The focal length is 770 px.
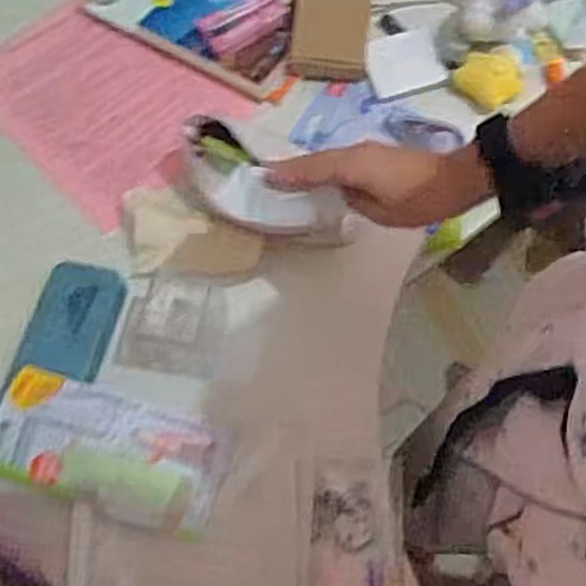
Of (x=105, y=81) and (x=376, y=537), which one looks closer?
(x=376, y=537)

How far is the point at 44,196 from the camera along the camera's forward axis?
811mm

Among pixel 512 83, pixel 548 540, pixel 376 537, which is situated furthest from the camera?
pixel 512 83

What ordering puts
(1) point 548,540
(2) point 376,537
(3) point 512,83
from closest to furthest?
(1) point 548,540 < (2) point 376,537 < (3) point 512,83

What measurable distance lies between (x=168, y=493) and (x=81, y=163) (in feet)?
1.195

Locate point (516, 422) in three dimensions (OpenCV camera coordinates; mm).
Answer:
(141, 81, 480)

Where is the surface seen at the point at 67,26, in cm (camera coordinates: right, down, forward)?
(-25.2, -30.1, 86.6)

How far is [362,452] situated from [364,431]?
1.8cm

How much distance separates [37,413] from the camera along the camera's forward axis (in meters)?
0.673

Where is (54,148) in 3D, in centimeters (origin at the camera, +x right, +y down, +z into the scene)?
(-25.2, -15.6, 82.8)

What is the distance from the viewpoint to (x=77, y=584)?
645mm

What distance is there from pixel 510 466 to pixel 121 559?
34.1cm

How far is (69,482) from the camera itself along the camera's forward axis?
2.165ft

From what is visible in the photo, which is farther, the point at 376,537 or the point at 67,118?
the point at 67,118

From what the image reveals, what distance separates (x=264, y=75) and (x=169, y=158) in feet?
0.454

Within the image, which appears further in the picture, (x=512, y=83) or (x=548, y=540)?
(x=512, y=83)

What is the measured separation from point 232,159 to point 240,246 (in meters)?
0.086

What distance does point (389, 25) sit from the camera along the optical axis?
0.860 meters

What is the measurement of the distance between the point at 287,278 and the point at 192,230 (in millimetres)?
108

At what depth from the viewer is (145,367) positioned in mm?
726

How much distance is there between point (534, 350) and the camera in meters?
0.498

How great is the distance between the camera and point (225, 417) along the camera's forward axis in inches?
27.21

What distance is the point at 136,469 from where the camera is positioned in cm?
66.5
